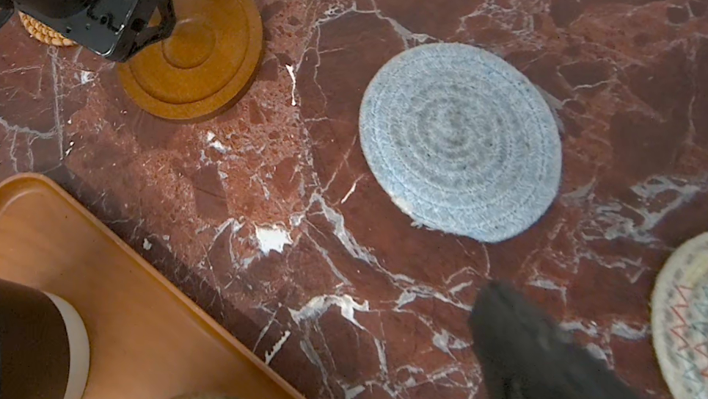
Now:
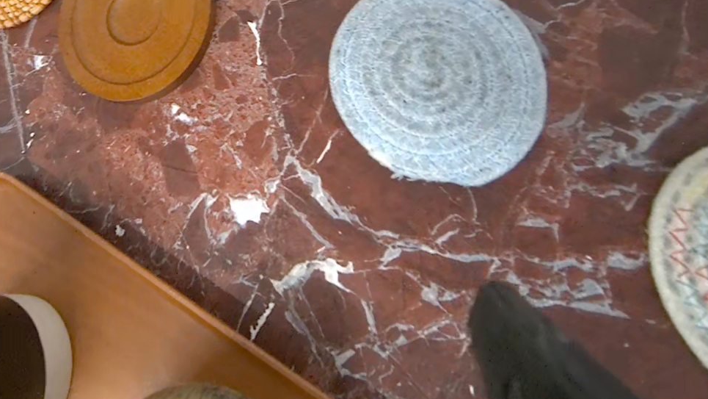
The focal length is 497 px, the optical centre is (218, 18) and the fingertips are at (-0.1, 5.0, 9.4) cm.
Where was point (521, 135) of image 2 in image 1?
[536, 200]
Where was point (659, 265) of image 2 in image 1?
[660, 337]
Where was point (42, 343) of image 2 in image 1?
[68, 338]
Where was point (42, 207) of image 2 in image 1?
[77, 212]
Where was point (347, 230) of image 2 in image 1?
[365, 270]
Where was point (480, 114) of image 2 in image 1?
[499, 175]
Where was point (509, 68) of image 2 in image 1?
[527, 137]
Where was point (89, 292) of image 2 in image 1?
[112, 299]
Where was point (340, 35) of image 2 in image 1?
[371, 87]
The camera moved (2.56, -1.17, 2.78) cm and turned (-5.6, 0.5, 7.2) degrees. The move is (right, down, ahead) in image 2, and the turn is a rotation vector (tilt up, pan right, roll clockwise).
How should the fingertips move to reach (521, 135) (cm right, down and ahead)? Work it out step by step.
Same point in image 1: (536, 200)
Lens distortion: small, but non-square pixels can throw off triangulation
Estimated depth ≈ 24.4 cm
Right of the camera ≈ 15.0 cm
Down from the camera ≈ 5.4 cm
Offset = (right, down, depth) - fingertips = (15.0, 5.4, 24.4) - (-0.1, 5.0, 9.4) = (15.1, 0.4, 15.0) cm
Between the fingers? no
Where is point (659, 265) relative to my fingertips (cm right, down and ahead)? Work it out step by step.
Same point in image 1: (660, 337)
Lens distortion: small, but non-square pixels can throw off triangulation
Estimated depth ≈ 21.3 cm
Right of the camera ≈ 19.0 cm
Down from the camera ≈ 9.9 cm
Offset = (right, down, depth) - fingertips = (19.0, 9.9, 21.3) - (-0.1, 5.0, 9.4) = (19.1, 4.9, 11.9) cm
Between the fingers? no
